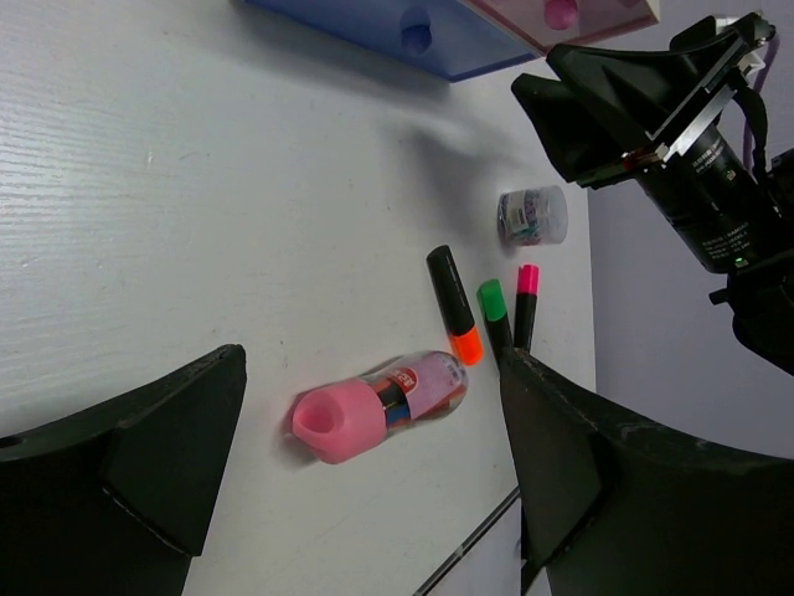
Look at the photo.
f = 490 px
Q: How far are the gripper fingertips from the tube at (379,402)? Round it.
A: Approx. 13 cm.
